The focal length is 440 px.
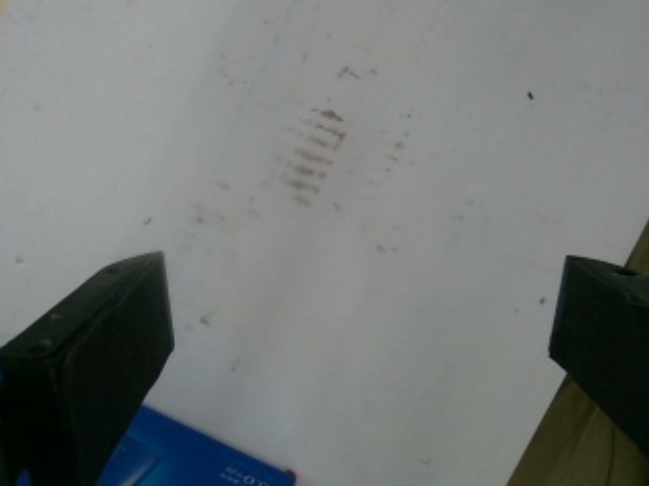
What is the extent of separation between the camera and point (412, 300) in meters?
0.326

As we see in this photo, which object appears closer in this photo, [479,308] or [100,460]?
[100,460]

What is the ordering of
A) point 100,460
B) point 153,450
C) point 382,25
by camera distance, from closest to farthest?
point 100,460
point 153,450
point 382,25

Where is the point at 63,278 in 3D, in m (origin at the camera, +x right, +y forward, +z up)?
(-0.203, 0.338, -0.028)

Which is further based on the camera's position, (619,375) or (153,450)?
(153,450)

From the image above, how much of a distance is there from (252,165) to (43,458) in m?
0.281

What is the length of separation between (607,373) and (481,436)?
0.281 metres

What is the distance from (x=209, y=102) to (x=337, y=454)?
0.927ft

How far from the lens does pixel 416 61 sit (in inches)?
12.60

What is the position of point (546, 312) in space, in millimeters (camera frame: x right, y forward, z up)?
(162, 322, -51)

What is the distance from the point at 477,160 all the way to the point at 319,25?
0.152m

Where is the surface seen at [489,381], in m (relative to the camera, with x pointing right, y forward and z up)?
(0.122, 0.325, -0.102)

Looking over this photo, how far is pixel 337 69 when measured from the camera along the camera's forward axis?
0.323 m

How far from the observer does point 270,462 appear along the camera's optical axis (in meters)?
0.334

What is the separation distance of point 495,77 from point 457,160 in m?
0.065

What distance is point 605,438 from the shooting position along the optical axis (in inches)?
17.17

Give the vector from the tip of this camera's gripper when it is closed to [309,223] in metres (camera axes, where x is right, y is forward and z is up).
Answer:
(-0.019, 0.213, 0.022)

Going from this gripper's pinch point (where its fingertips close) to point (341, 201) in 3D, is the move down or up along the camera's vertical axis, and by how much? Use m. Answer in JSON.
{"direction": "up", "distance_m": 0.038}

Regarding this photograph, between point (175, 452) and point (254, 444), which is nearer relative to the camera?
point (175, 452)

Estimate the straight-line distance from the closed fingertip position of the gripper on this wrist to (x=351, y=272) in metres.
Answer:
0.214

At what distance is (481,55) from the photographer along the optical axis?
1.043 feet

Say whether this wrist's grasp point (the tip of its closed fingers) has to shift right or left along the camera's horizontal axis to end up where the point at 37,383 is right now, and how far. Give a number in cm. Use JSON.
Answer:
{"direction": "left", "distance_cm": 4.7}

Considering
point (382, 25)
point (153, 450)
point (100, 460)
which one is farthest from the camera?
point (382, 25)

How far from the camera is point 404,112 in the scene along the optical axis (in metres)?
0.321

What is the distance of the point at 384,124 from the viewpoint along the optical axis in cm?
32.2

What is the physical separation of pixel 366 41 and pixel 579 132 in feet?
0.547

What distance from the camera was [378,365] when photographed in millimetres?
329
